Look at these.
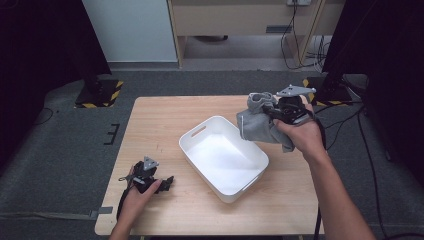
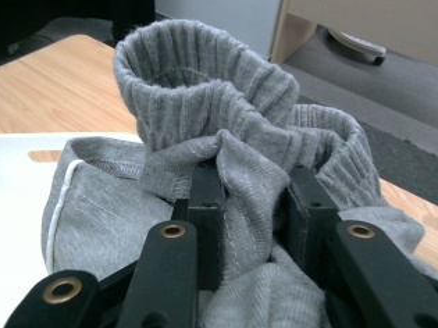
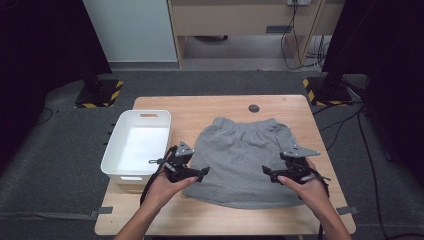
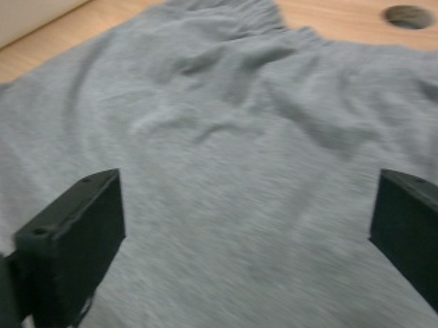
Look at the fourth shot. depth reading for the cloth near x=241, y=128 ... 9.4 inches
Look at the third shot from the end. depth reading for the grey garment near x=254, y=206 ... 3.4 inches
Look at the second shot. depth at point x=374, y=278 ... 2.3 inches
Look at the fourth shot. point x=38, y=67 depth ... 11.6 inches
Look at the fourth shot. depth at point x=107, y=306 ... 6.6 inches
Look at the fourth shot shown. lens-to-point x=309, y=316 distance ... 6.1 inches
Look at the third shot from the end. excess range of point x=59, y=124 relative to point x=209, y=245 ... 14.3 inches
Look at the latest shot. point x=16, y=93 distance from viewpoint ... 11.3 inches
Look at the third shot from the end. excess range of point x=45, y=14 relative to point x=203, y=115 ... 55.4 inches
